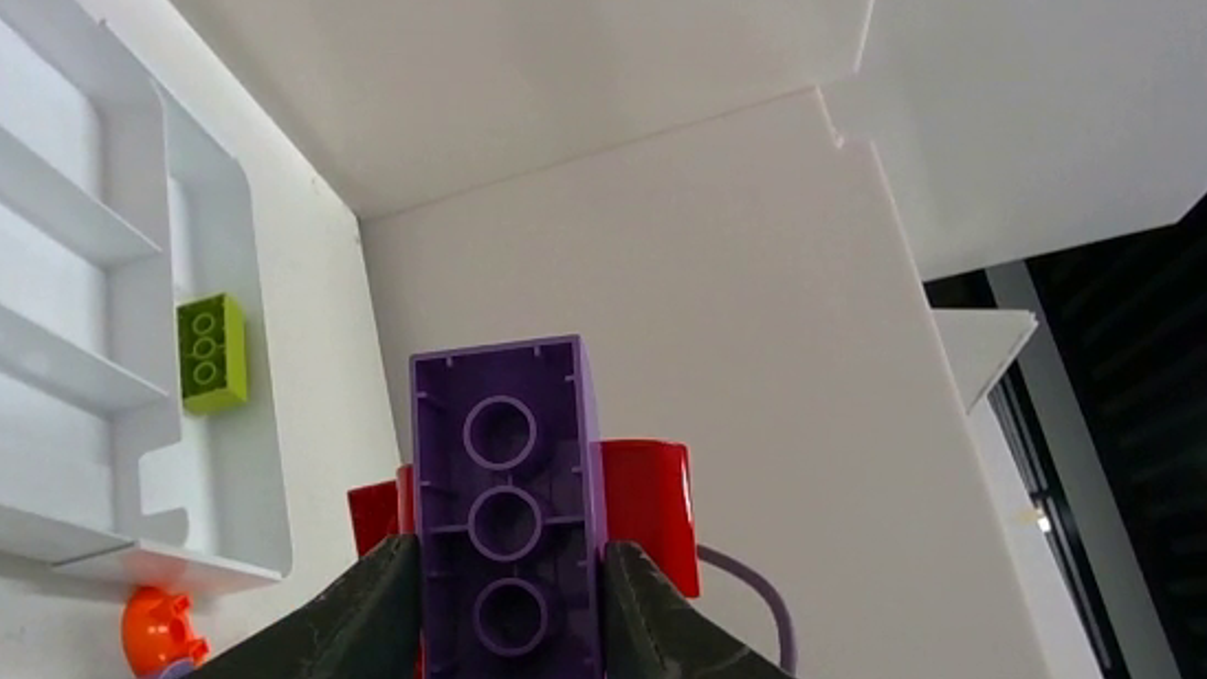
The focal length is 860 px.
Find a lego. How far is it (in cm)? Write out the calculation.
Location: (506, 471)
Opposite edges: (416, 528), (601, 522)
Size in pixels = sqrt((601 - 416)**2 + (528 - 522)**2) = 185 px
True size ~ 3.2 cm
Depth = focal length * true size / size in pixels = 860 * 3.2 / 185 = 14.9 cm
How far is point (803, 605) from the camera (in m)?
0.805
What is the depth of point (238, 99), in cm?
67.0
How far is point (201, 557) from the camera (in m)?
0.381
